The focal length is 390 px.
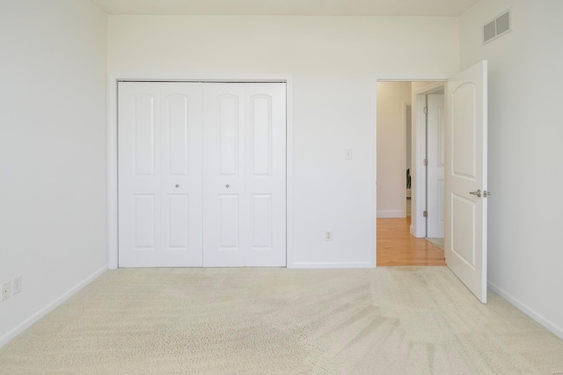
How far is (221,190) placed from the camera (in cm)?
406

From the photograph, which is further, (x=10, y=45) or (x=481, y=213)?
(x=481, y=213)

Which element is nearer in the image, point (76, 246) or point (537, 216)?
point (537, 216)

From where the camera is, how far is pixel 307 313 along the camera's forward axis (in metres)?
2.87

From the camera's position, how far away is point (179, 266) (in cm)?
408

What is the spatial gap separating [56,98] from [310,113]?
2.26 meters

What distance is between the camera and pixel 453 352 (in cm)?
229

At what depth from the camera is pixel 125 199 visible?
405cm

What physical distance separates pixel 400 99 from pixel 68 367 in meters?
6.69

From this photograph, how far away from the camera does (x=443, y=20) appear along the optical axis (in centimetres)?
395

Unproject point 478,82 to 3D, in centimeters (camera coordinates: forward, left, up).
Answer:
(311, -158, 84)

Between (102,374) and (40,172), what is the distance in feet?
5.07

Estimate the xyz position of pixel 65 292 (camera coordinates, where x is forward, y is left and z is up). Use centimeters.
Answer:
(316, 175, -85)

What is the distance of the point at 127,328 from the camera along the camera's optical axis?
2625mm

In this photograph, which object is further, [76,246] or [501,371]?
[76,246]

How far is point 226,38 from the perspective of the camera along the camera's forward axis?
3.94 meters

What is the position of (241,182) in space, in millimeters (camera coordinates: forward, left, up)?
(4062, 418, 50)

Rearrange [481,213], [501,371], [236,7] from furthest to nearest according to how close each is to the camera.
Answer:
[236,7], [481,213], [501,371]

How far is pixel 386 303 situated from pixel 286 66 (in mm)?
2449

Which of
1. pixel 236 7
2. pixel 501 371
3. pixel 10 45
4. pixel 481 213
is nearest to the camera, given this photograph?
pixel 501 371

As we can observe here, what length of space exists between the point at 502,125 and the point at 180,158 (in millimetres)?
2988

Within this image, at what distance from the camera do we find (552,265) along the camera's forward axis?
2.63 m

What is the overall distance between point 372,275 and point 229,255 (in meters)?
1.47
